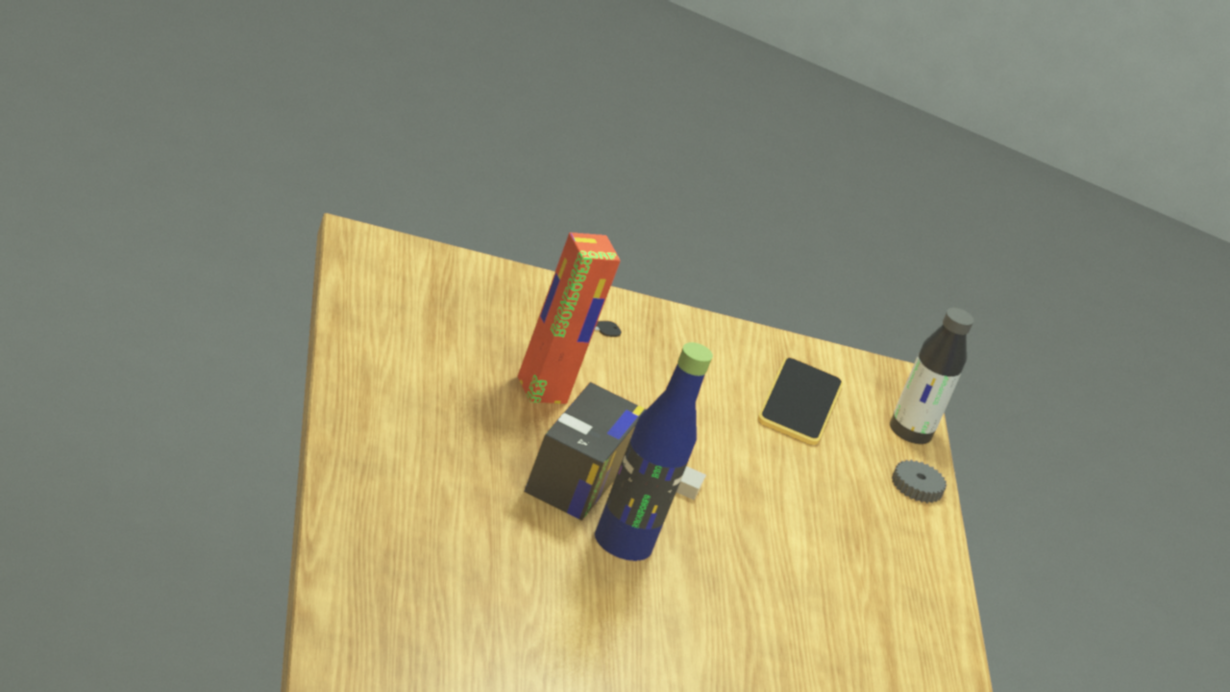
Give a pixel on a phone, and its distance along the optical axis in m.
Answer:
(800, 401), 3.980 m

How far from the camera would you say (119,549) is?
4855mm

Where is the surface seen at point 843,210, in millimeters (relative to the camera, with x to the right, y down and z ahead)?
(376, -224, 6209)

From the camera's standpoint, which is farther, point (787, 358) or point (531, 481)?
point (787, 358)

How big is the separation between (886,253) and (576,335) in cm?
239.0

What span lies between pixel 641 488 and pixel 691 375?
0.130 meters

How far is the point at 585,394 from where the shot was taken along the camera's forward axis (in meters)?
3.739

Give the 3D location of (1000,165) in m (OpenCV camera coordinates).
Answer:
(0.667, -0.311, 6.517)

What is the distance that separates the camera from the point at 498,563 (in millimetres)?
3583

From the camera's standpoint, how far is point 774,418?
3.935 m

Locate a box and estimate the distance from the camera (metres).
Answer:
[568,318], 3.780 metres

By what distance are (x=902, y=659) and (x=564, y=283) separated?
1.662 ft

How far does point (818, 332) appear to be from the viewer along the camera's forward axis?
585.8cm

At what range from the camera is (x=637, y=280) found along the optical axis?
5817 millimetres

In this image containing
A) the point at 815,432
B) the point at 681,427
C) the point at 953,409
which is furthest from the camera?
the point at 953,409

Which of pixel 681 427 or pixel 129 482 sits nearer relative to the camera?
pixel 681 427

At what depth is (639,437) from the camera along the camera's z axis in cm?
359.4

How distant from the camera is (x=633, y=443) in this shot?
360.4cm

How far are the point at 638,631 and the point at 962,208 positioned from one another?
288.2 centimetres
